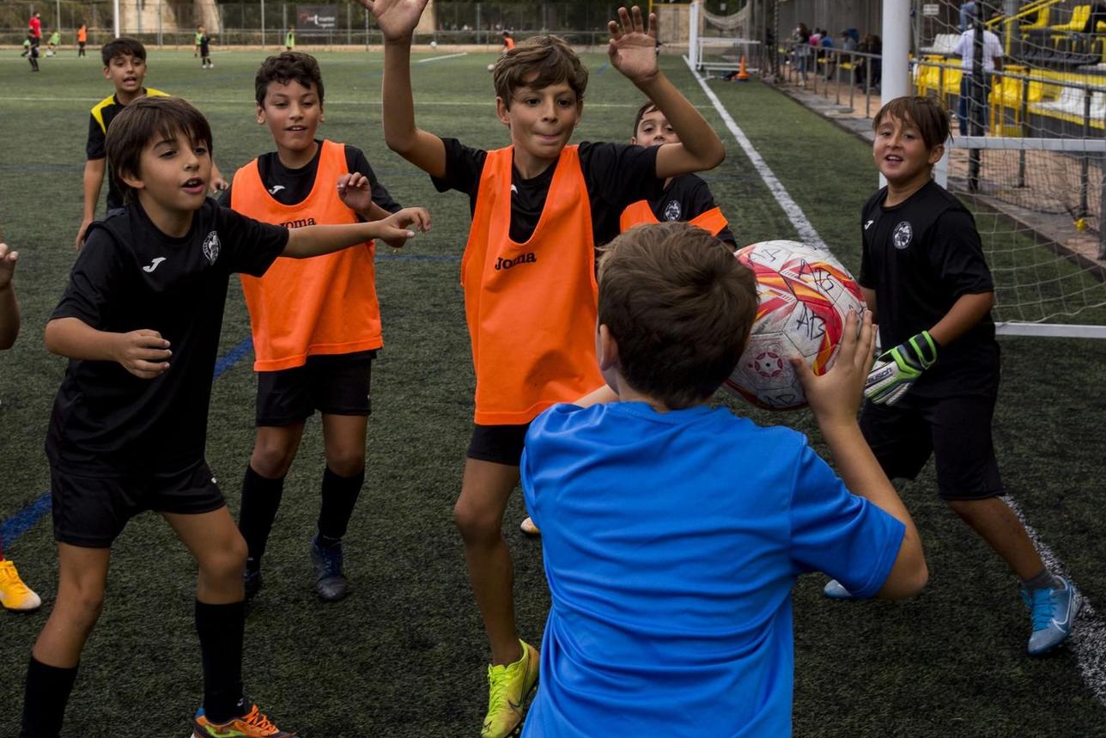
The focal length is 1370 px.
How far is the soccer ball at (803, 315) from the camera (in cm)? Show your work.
Edge pixels: (795, 240), (795, 409)
Actual span ≈ 32.6 cm
Apparent span = 409 - 240 = 169 px
Distance = focal length * actual span / apparent span = 1370 * 32.6 / 169 = 264.3 cm
